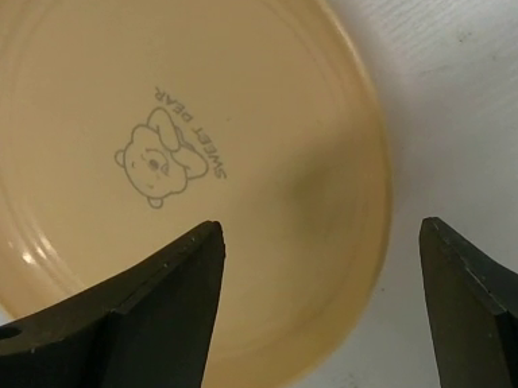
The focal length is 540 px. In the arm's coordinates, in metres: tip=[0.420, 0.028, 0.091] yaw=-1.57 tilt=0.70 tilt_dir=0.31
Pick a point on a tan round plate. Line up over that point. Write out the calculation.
Tan round plate: at (140, 76)
Going straight down, the gripper lands at: (362, 181)
Error right in the picture: about -0.092 m
Error up in the picture: about 0.040 m
Picture right, in the arm's axes = (cos(yaw), sin(yaw)) = (cos(-1.57), sin(-1.57)) = (0.001, -1.000)
Picture up, in the arm's axes = (-sin(yaw), cos(yaw)) = (1.000, 0.001)
Move = error right * picture right + error up * picture up = -0.092 * (0.001, -1.000) + 0.040 * (1.000, 0.001) = (0.040, 0.092) m
Target = tip + move = (0.420, 0.028) + (0.040, 0.092) = (0.460, 0.120) m
Distance to move = sqrt(0.040^2 + 0.092^2) = 0.100 m
Lined up already (within 0.02 m)? 0.100 >= 0.02, so no
